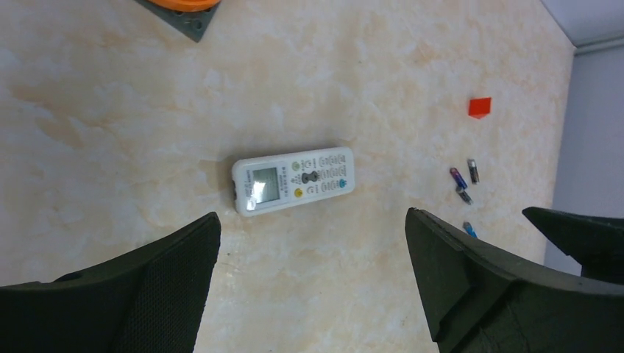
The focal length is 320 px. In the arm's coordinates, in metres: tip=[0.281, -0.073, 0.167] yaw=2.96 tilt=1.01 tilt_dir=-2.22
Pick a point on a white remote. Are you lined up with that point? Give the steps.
White remote: at (282, 182)
Where the gripper would land if lowered straight down: (212, 196)
Offset right in the picture ≈ 0.057 m
Offset up in the picture ≈ 0.012 m
Picture right, in the arm's axes = (cos(yaw), sin(yaw)) = (cos(2.96), sin(2.96)) = (-0.984, 0.181)
Picture up, in the arm's axes = (-sin(yaw), cos(yaw)) = (-0.181, -0.984)
Move = offset right × picture right + offset up × picture up = 0.057 × (-0.984, 0.181) + 0.012 × (-0.181, -0.984) = (-0.058, -0.001) m
Target = tip + move = (0.281, -0.073) + (-0.058, -0.001) = (0.223, -0.074) m
Distance to move = √((-0.058)² + (-0.001)²) = 0.058 m
Lined up (within 0.02 m)? 0.058 ≥ 0.02, so no
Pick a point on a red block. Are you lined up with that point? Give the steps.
Red block: at (480, 109)
Where the gripper would land if lowered straight down: (212, 196)
Offset right in the picture ≈ 0.400 m
Offset up in the picture ≈ 0.117 m
Picture right, in the arm's axes = (cos(yaw), sin(yaw)) = (cos(2.96), sin(2.96)) = (-0.984, 0.181)
Picture up, in the arm's axes = (-sin(yaw), cos(yaw)) = (-0.181, -0.984)
Move = offset right × picture right + offset up × picture up = 0.400 × (-0.984, 0.181) + 0.117 × (-0.181, -0.984) = (-0.415, -0.043) m
Target = tip + move = (0.281, -0.073) + (-0.415, -0.043) = (-0.134, -0.116) m
Distance to move = √((-0.415)² + (-0.043)²) = 0.417 m
Lined up (within 0.02 m)? 0.417 ≥ 0.02, so no
